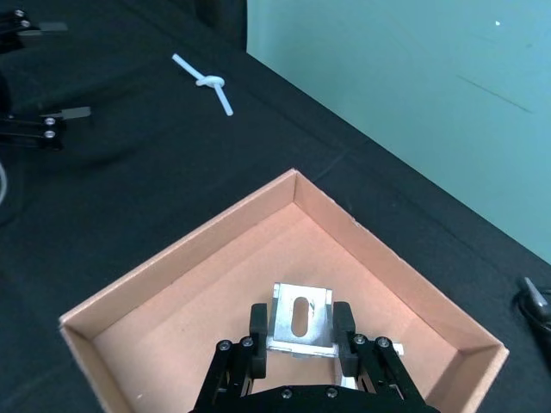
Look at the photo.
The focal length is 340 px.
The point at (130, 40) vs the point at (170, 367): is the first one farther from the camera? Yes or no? yes
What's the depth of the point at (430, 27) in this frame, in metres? 0.547
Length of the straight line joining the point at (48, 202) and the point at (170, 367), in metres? 0.187
